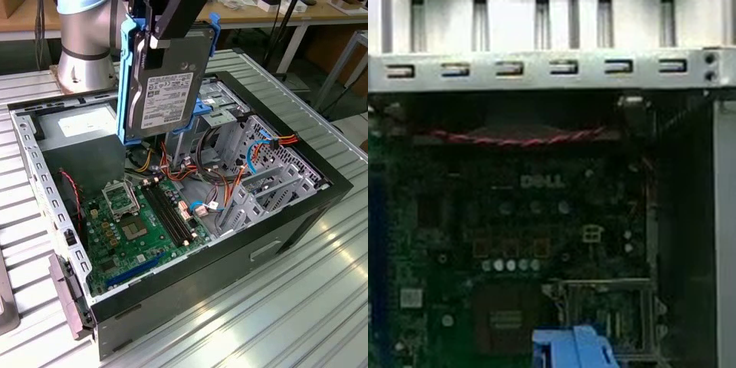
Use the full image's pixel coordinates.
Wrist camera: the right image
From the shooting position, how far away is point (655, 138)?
459mm

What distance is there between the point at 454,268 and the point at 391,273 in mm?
38

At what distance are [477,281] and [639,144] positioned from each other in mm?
129

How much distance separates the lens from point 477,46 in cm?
48.4

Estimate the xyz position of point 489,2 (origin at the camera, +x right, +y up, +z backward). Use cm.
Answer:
(-4.0, 11.5, -48.3)

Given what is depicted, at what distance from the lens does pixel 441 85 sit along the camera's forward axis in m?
0.305

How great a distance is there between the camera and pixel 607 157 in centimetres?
46.1

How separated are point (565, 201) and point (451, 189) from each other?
7.0cm

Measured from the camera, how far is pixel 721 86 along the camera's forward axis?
311mm

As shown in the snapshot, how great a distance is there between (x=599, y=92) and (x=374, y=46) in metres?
0.218

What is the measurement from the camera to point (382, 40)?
482mm

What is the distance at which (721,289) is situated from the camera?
319 mm

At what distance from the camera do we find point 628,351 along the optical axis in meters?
0.447

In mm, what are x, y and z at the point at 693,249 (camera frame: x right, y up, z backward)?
(68, -32, -367)

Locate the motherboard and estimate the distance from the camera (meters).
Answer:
(441, 300), 0.454 meters
